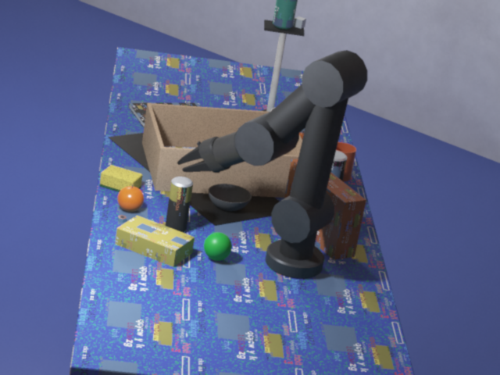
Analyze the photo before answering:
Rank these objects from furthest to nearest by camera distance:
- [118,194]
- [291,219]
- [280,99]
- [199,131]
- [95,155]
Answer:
[95,155]
[280,99]
[199,131]
[118,194]
[291,219]

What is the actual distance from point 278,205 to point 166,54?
1428 millimetres

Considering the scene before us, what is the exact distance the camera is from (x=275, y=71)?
4.06 m

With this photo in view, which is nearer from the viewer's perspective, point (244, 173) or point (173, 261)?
point (173, 261)

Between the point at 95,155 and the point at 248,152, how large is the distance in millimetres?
2764

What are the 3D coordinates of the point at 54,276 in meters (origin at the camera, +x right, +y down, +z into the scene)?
(-0.696, 0.316, 4.861)

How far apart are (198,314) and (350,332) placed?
33.9cm

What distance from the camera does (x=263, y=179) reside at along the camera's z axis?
3.58m

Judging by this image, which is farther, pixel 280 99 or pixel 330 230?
pixel 280 99

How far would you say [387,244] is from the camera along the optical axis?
5487 millimetres

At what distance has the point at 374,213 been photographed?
5.74m

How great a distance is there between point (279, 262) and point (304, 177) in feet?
0.72

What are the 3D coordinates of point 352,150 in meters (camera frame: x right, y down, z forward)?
(0.284, -0.103, 3.780)

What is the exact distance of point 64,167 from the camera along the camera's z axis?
5.69 meters

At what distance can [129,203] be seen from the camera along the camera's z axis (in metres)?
3.37

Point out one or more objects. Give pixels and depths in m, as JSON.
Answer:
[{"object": "sponge", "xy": [119, 178], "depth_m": 3.480}, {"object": "ball", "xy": [217, 246], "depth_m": 3.202}]

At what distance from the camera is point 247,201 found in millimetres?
3469

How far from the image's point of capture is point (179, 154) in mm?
3501
